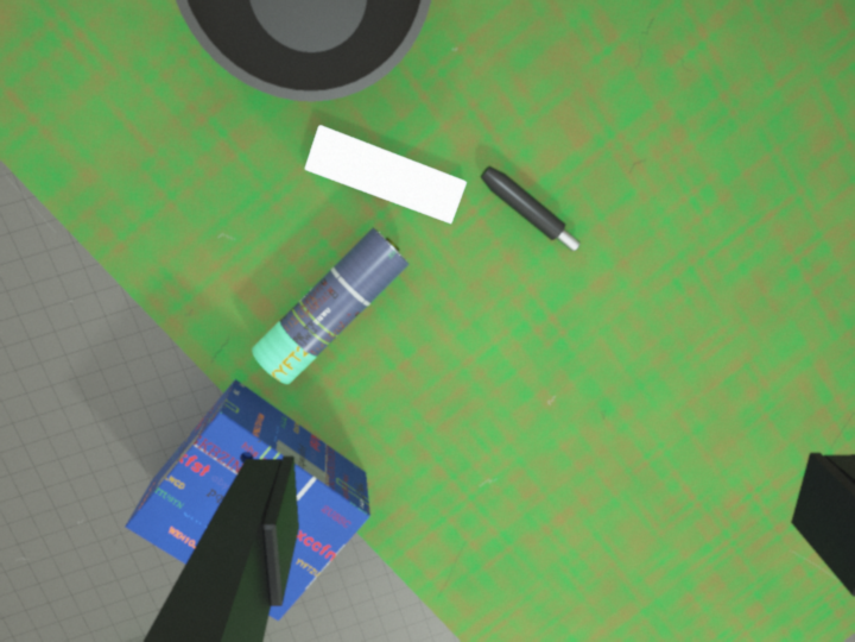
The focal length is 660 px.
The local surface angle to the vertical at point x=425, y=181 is 90°.
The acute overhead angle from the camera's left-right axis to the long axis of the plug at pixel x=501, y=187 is 38°.
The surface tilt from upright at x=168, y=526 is 90°.
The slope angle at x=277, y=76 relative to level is 67°.
